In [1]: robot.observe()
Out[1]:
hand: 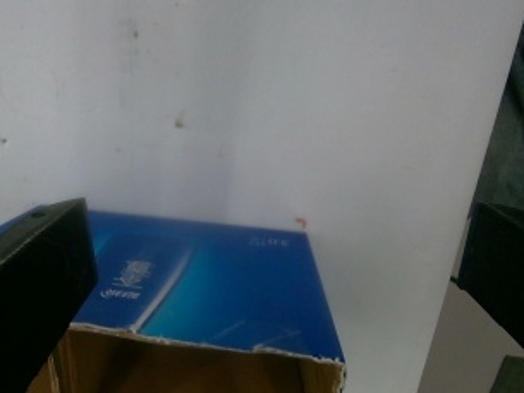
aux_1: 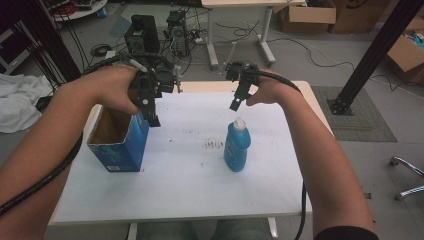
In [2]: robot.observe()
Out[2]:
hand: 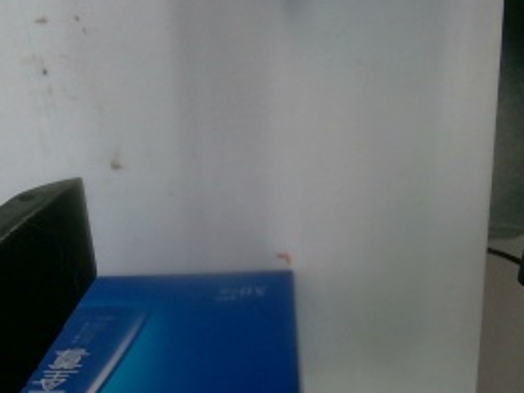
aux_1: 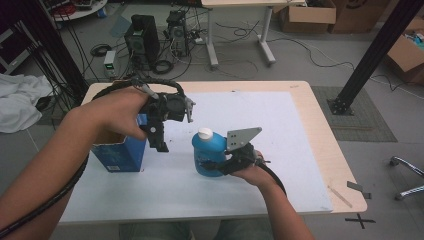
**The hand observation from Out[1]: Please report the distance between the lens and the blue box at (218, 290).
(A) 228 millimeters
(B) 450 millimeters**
(A)

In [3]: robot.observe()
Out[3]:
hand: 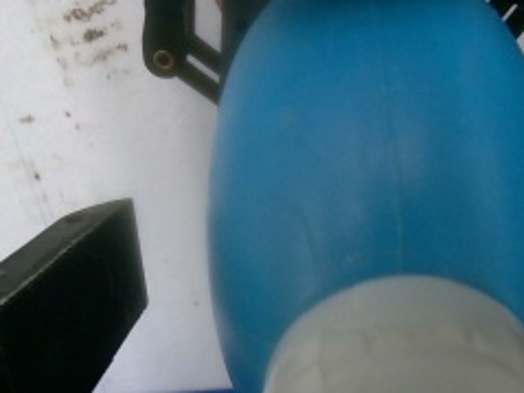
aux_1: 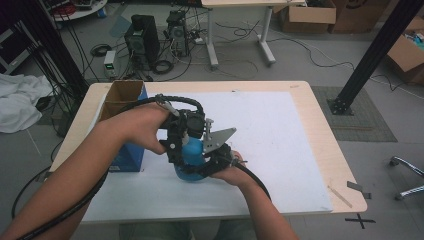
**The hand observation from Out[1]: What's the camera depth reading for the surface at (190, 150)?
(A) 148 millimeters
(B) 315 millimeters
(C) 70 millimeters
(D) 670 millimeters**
(B)

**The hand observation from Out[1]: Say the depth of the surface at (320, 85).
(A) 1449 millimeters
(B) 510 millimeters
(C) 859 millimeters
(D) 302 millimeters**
(D)

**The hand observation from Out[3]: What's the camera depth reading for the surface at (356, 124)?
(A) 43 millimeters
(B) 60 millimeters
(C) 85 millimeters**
(C)

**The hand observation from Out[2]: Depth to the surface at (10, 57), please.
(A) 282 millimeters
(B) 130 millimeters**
(A)

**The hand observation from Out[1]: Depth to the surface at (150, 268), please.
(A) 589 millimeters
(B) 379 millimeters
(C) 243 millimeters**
(C)

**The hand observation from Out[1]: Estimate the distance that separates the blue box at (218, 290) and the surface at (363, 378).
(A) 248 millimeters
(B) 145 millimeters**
(A)

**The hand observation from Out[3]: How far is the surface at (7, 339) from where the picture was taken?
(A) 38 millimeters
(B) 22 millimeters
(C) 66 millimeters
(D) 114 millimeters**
(C)

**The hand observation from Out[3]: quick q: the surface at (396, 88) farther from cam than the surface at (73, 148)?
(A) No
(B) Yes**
(A)

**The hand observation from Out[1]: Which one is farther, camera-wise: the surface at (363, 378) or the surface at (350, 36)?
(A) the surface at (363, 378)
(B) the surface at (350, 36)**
(A)

